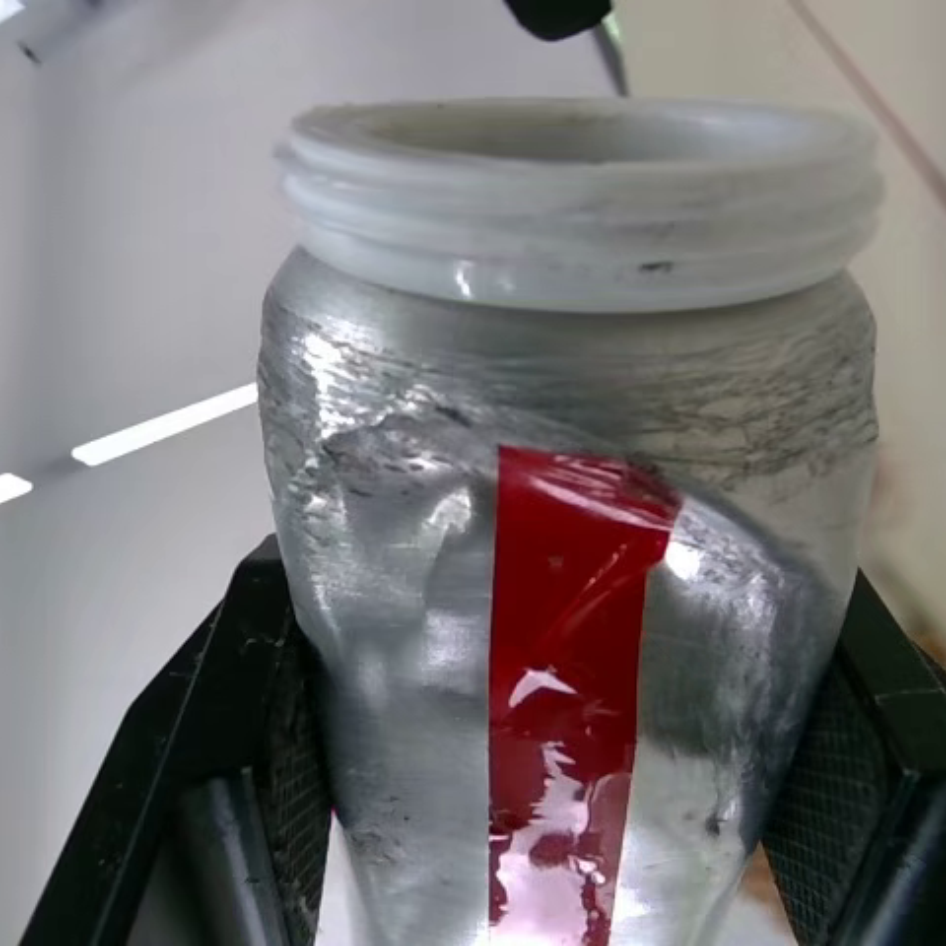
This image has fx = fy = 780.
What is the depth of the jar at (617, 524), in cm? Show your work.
Actual size ~ 4.7 cm
Opposite edges: (276, 520), (858, 528)
Apparent size = sqrt((858 - 276)**2 + (528 - 520)**2) = 582 px
Depth = focal length * actual size / apparent size = 780 * 4.7 / 582 = 6.3 cm
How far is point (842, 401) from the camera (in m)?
0.059
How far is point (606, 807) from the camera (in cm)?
6.7
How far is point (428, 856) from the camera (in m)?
0.073
